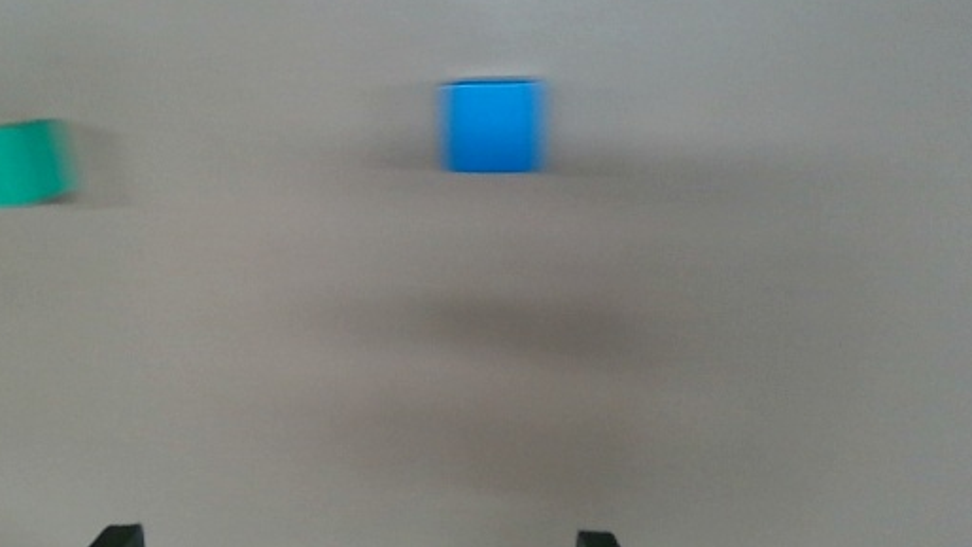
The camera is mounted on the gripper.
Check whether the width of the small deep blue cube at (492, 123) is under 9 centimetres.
Yes
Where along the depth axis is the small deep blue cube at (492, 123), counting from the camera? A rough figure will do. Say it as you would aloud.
Forty centimetres
